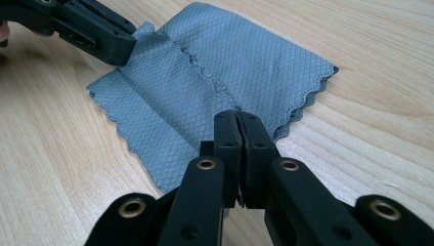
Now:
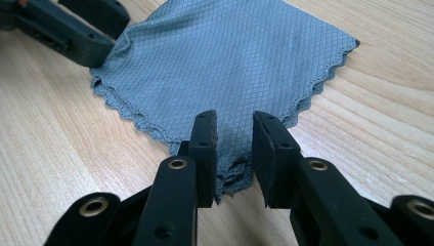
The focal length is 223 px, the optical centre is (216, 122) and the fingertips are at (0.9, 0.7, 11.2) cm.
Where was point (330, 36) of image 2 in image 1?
[309, 62]
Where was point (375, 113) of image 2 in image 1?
[354, 140]
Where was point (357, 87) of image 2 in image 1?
[337, 113]
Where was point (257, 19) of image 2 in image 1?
[239, 47]
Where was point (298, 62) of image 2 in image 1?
[277, 88]
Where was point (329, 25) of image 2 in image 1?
[307, 51]
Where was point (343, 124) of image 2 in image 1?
[321, 152]
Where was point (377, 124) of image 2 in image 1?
[356, 152]
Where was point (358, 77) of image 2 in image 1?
[338, 102]
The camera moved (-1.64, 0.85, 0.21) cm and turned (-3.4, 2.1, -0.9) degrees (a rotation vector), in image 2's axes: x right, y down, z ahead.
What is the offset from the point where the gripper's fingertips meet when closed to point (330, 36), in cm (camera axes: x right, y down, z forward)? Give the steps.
Same point in image 1: (309, 62)
Lens distortion: small
Corrected for the turn = (309, 62) rotated by (3.4, -2.1, 0.9) degrees = (302, 50)
Parallax in x = 302 - 330 = -28 px
Pixels from centre = 302 - 216 = 86 px
Depth = (focal length * move right - pixels from centre * move ahead) / parallax = (223 * (-1.64) - 86 * 0.21) / (-28) = (-365.72 - 18.06) / (-28) = -383.78 / (-28) = 13.7 cm
Right of the camera: about 7.1 cm
Down from the camera: about -5.4 cm
Offset = (right, down, depth) - fingertips = (7.1, -5.4, 13.7) - (0.9, 0.7, 11.2) = (6.2, -6.1, 2.5) cm
Between the fingers? no
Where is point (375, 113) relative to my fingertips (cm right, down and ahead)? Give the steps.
Same point in image 1: (354, 140)
Lens distortion: small
Corrected for the turn = (354, 140) rotated by (3.4, -2.1, 0.9) degrees = (342, 129)
Parallax in x = 342 - 375 = -33 px
Pixels from centre = 342 - 216 = 126 px
Depth = (focal length * move right - pixels from centre * move ahead) / parallax = (223 * (-1.64) - 126 * 0.21) / (-33) = (-365.72 - 26.46) / (-33) = -392.18 / (-33) = 11.9 cm
Right of the camera = (x - centre x) * depth / focal length = (375 - 216) * 11.9 / 223 = 8.5 cm
Down from the camera = (y - centre y) * depth / focal length = (113 - 122) * 11.9 / 223 = -0.5 cm
Offset = (right, down, depth) - fingertips = (8.5, -0.5, 11.9) - (0.9, 0.7, 11.2) = (7.6, -1.2, 0.7) cm
Between the fingers? no
